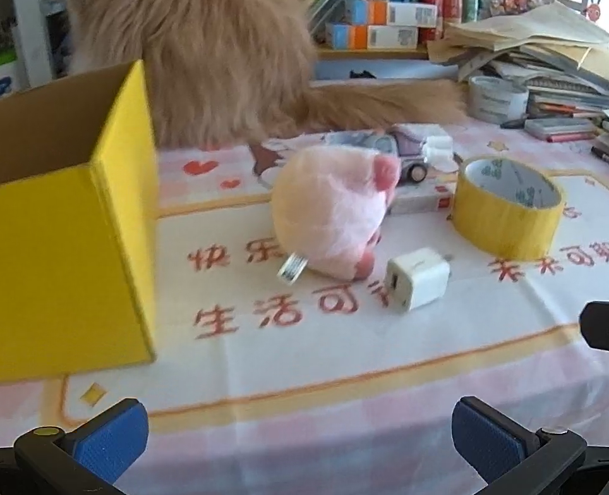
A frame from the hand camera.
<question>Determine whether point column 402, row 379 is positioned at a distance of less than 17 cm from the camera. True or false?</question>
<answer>False</answer>
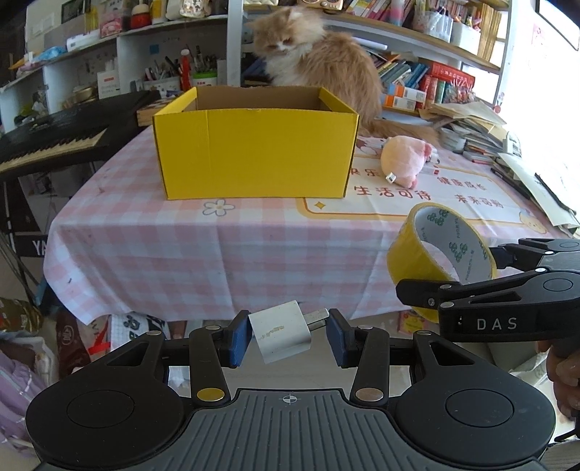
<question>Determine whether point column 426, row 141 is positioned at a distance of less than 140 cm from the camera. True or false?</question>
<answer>True</answer>
